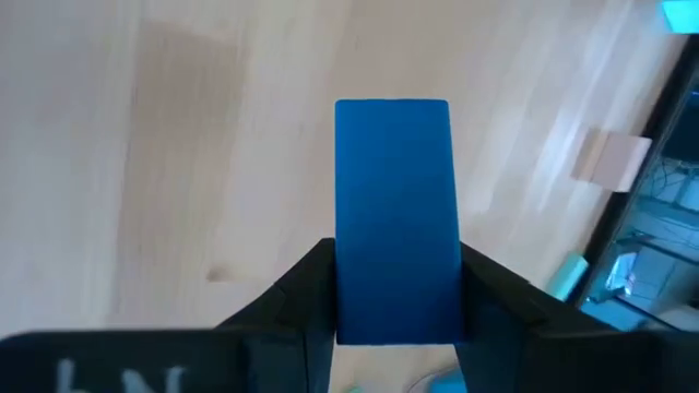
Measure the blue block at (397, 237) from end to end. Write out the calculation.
True size ≈ 6.0 cm
Edges: (395, 100), (399, 344)
Size in the image = √((399 − 395)² + (344 − 100)²) = 244 px
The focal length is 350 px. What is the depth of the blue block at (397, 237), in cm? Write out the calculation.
Depth = focal length × true size / size in the image = 350 × 6.0 / 244 = 8.6 cm
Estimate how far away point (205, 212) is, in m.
0.187
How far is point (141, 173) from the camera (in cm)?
16.4
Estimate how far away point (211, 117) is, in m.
0.172
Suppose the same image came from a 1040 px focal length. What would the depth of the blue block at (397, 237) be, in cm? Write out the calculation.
Depth = focal length × true size / size in the image = 1040 × 6.0 / 244 = 25.6 cm
